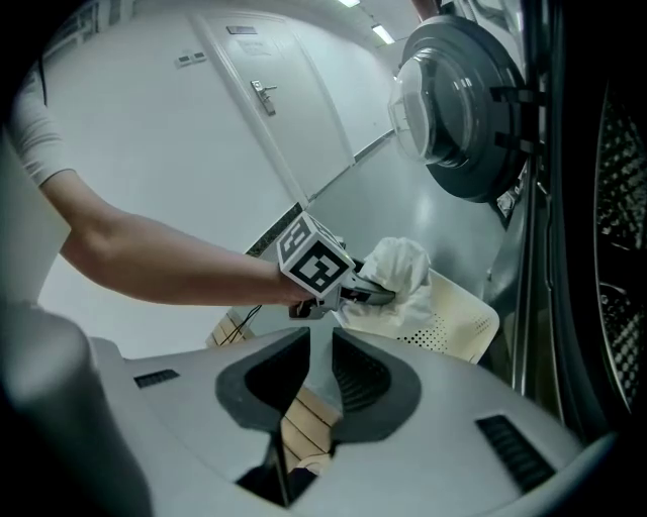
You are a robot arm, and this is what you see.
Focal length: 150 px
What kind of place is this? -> It is an indoor room with pale walls, a closed door and a smooth, shiny floor.
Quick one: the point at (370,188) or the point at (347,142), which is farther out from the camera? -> the point at (347,142)
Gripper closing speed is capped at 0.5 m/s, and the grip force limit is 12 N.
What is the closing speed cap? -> The closing speed is capped at 0.5 m/s.
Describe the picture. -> A person's arm reaches in with a handheld gripper bearing a marker cube, holding white cloth over a cream basket beside a front-loading machine with its round door open.
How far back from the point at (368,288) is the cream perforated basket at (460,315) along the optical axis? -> about 76 millimeters
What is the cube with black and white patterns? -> It is a fiducial marker cube, used for tracking.
